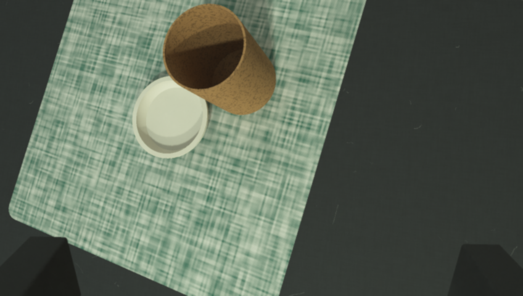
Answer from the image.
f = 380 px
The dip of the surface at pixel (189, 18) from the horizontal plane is 90°.
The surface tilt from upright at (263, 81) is 0°.
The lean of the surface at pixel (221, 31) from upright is 0°.
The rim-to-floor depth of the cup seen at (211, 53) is 0.083 m.
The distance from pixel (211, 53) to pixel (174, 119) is 0.071 m.
